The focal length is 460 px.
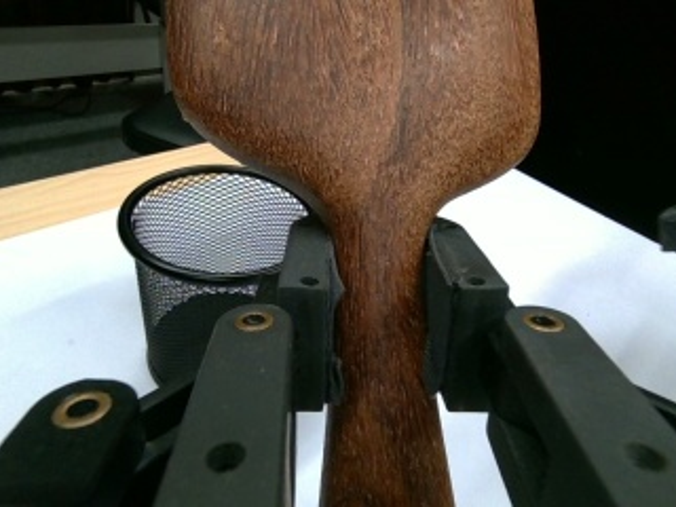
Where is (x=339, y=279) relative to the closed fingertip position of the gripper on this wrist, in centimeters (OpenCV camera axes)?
(-1.1, 0.3, -2.7)

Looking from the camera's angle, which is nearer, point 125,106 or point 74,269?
point 74,269

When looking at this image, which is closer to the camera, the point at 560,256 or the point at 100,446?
the point at 100,446

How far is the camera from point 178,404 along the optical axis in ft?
0.22

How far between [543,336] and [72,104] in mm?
2138

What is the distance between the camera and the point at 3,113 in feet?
5.51

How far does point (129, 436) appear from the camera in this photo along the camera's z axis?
0.189ft

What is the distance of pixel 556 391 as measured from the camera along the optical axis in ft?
0.19

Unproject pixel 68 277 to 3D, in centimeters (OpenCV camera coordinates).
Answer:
(-17.3, 1.6, 29.6)

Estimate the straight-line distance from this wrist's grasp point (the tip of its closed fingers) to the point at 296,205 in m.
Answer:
0.13

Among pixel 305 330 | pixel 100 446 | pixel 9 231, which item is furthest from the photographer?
pixel 9 231

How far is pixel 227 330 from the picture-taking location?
0.226 feet

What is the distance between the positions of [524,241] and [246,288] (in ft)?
1.02

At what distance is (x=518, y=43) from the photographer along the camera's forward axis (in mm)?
86

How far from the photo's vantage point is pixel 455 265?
0.249 ft

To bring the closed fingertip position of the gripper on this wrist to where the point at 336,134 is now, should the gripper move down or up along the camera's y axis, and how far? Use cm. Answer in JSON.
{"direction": "up", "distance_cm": 2.3}

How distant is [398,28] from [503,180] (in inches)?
18.12

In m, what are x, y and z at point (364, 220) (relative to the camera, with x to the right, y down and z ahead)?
(0.005, -0.006, 0.082)

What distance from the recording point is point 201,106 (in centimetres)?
8.5

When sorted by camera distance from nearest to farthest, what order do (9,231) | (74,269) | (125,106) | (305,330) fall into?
(305,330), (74,269), (9,231), (125,106)

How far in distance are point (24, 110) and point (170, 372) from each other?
75.88 inches

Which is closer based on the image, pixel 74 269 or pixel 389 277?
pixel 389 277

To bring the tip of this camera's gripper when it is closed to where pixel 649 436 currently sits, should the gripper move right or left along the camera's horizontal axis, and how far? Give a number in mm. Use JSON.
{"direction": "right", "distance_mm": 23}

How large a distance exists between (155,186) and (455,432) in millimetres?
206

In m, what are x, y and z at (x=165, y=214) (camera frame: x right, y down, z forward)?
(-0.086, -0.020, 0.232)

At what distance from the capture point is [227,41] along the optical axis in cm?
8.2

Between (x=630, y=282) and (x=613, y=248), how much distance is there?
5.0cm
